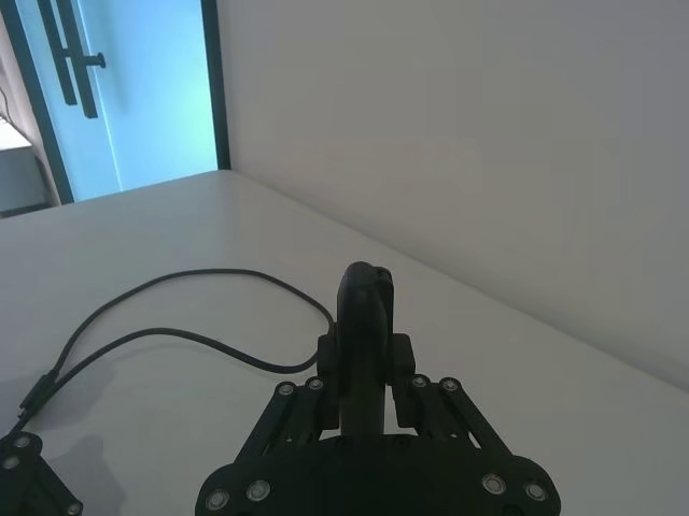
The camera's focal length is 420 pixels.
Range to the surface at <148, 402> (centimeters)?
Depth: 30.4 cm.
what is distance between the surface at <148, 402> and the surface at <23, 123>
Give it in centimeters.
It comes to 167.6 cm.
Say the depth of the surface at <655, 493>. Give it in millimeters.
The depth is 260 mm.
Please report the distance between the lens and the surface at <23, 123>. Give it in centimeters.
That's 150.0 cm.
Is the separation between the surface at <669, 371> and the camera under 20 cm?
no
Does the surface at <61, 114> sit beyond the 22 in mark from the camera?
yes
